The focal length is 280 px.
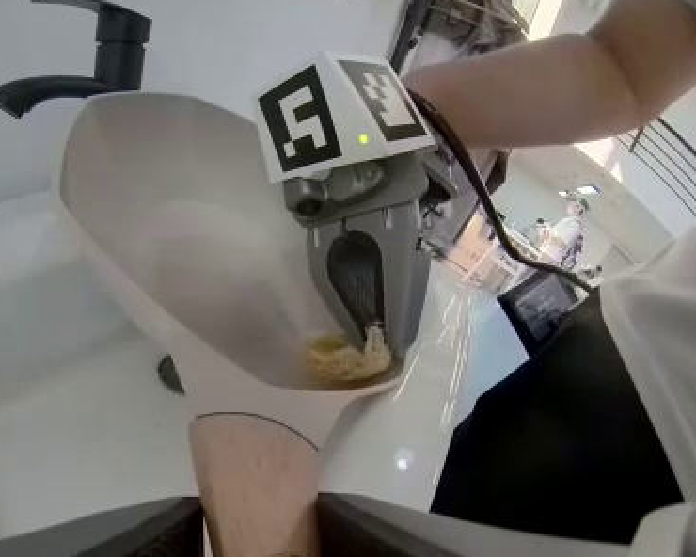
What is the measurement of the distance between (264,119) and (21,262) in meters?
0.214

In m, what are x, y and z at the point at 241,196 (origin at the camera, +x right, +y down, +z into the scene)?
(-0.117, -0.099, 0.317)

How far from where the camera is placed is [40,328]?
11.1 cm

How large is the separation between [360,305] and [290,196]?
0.302 feet

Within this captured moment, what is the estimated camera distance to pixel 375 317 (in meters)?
0.209

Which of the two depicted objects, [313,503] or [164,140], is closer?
[313,503]

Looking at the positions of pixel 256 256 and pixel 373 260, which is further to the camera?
pixel 256 256

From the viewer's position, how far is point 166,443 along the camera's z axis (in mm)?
115

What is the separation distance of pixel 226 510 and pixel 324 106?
0.188 meters

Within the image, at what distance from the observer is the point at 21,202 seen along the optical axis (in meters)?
0.169

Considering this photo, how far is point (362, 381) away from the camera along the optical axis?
0.184m

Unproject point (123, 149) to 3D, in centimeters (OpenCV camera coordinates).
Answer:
(-17.1, -11.9, 18.5)

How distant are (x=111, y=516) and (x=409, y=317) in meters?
0.186

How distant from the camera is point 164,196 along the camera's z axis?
0.245 m

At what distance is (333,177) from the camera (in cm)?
19.2

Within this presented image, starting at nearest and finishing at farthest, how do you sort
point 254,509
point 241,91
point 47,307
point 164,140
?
1. point 254,509
2. point 47,307
3. point 164,140
4. point 241,91

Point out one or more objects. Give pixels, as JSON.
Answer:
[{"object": "pan", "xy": [190, 249]}]

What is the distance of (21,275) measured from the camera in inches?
4.90
